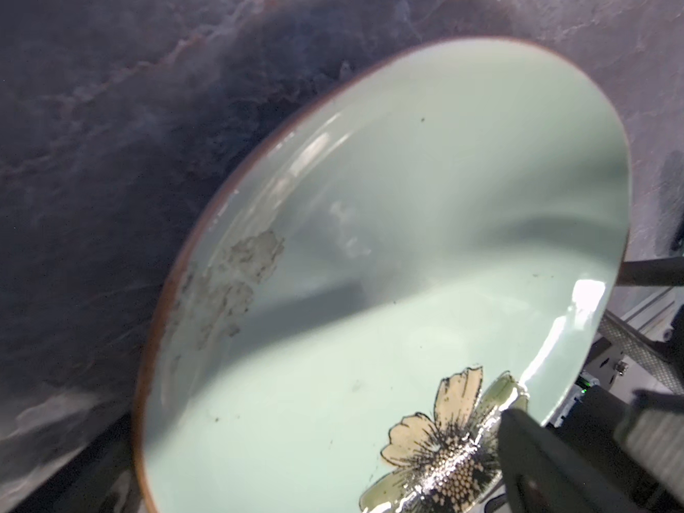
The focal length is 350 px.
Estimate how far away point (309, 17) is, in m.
0.089
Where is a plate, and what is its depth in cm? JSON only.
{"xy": [378, 279], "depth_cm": 11.5}
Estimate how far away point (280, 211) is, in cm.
8.4
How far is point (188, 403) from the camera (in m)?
0.088
